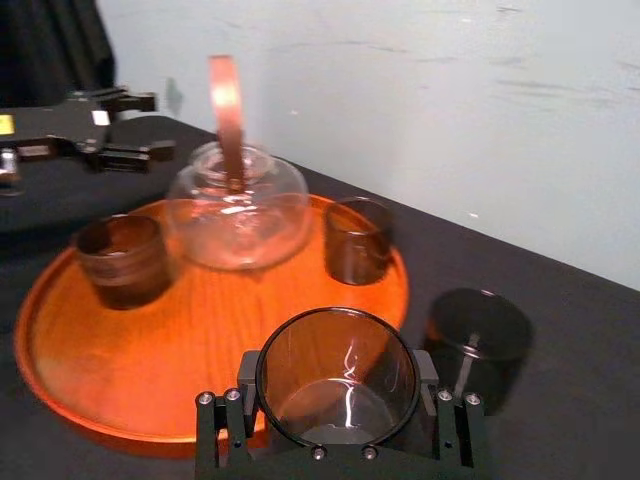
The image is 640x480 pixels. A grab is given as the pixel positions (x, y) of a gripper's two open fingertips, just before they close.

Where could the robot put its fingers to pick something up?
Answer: [[70, 278], [178, 247]]

